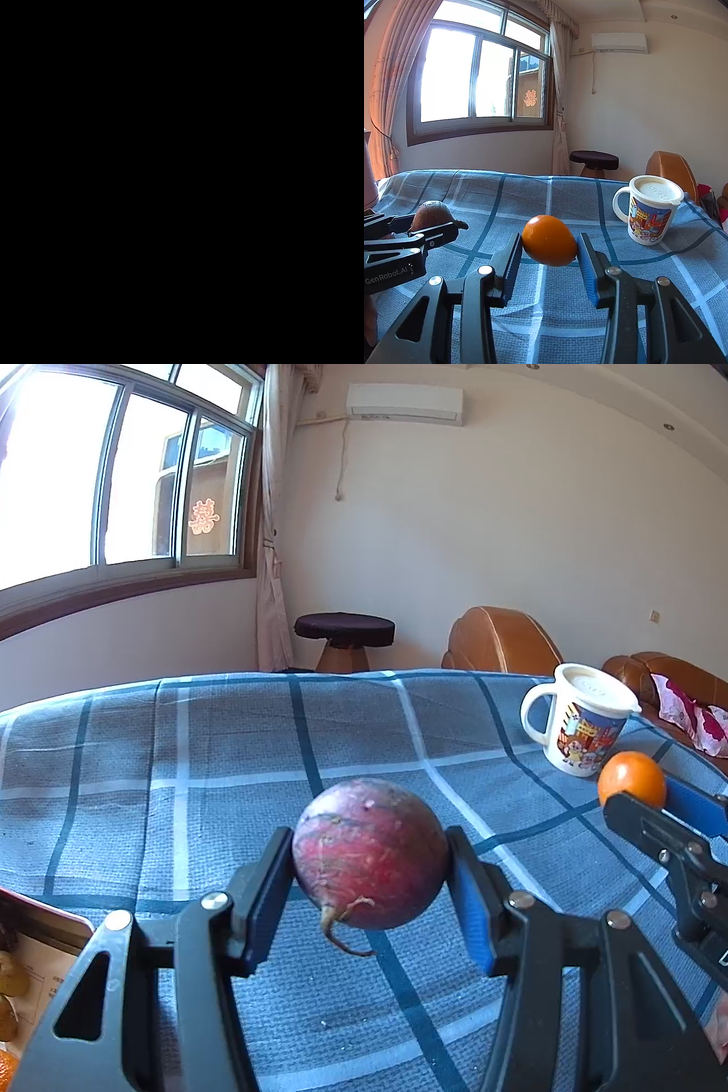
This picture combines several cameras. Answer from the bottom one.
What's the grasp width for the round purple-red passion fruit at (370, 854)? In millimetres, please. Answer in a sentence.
The round purple-red passion fruit at (370, 854) has a width of 46mm.
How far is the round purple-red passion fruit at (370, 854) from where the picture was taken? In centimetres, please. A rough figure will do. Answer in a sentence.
Measured from the camera, the round purple-red passion fruit at (370, 854) is 9cm away.
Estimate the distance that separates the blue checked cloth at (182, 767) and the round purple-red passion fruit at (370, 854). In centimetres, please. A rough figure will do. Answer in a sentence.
A straight line from the blue checked cloth at (182, 767) to the round purple-red passion fruit at (370, 854) would be 22cm long.
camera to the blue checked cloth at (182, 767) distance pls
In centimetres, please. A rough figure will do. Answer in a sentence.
The distance between the lens and the blue checked cloth at (182, 767) is 25cm.
